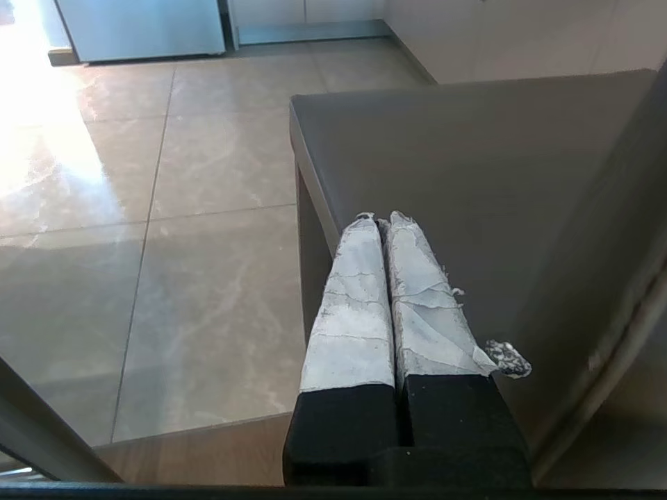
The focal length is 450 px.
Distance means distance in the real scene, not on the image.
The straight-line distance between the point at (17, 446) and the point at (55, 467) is 7.0 cm.
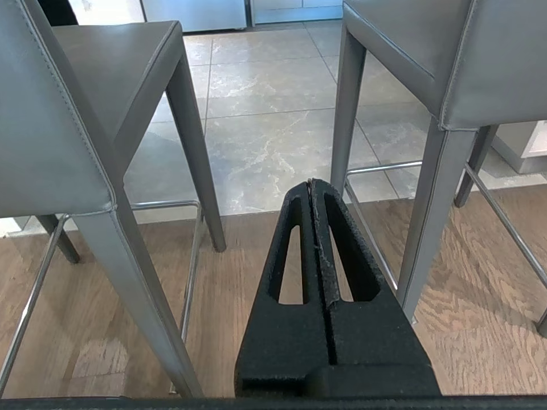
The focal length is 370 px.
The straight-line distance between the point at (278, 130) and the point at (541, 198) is 88.4 cm.
